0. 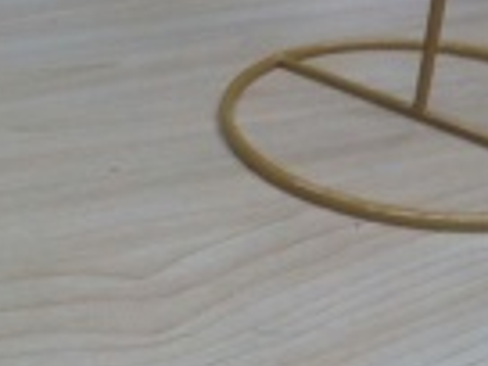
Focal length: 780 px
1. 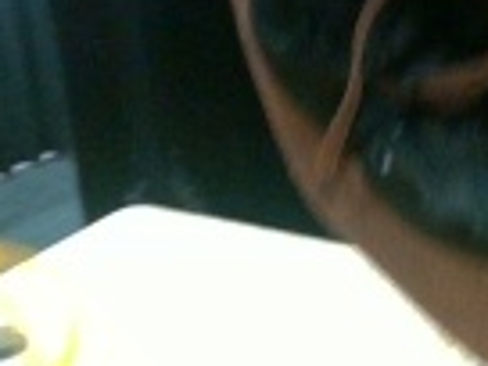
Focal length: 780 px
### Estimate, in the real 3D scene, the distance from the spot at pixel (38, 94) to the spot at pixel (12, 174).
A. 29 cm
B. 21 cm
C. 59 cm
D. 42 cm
A.

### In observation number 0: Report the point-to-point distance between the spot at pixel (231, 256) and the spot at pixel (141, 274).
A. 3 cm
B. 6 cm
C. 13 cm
A.

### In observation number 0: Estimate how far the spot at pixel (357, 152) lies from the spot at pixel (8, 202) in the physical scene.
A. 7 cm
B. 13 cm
B.

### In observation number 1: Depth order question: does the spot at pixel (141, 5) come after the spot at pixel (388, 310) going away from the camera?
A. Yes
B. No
A.

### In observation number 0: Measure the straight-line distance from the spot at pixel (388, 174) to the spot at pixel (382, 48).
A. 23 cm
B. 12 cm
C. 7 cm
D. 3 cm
B.

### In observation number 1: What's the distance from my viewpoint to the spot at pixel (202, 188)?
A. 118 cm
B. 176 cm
B.

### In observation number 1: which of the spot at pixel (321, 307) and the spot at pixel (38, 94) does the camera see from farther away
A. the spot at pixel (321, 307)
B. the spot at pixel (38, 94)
B.

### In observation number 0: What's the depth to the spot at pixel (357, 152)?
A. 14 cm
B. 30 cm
B.

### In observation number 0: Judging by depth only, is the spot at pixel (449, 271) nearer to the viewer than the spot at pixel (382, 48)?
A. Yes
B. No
A.

